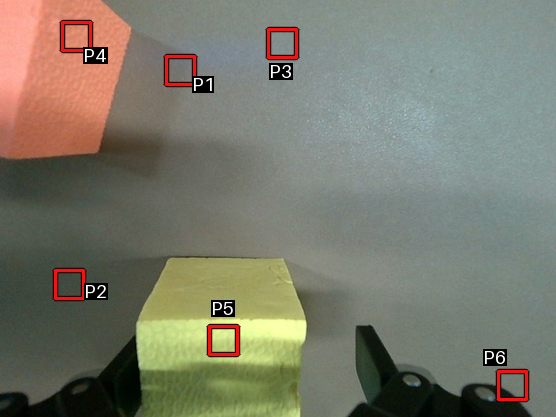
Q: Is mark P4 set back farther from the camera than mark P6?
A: No.
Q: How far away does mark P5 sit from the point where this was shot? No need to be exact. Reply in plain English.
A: Depth: 11 centimetres.
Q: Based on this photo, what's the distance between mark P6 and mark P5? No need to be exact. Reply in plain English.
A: roughly 20 centimetres
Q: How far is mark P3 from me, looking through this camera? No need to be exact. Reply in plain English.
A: The depth is 16 centimetres.
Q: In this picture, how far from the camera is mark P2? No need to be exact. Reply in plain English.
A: The depth is 17 centimetres.
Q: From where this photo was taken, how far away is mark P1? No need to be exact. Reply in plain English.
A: Maybe 16 centimetres.
